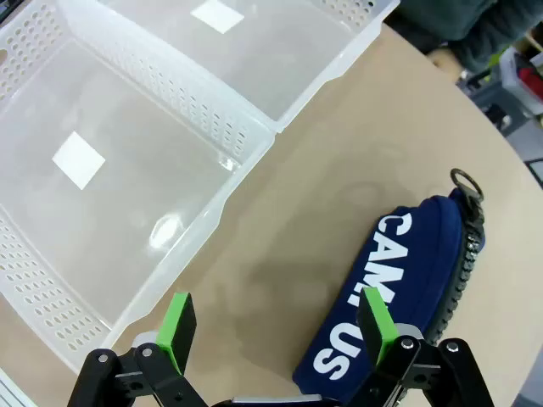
In this image, the depth of point <272, 34> is roughly 11.4 inches.
Going straight from point <226, 262> to point <181, 72> covers 6.1 inches.
The estimated depth of point <511, 33> from the camera is 14.4 inches.
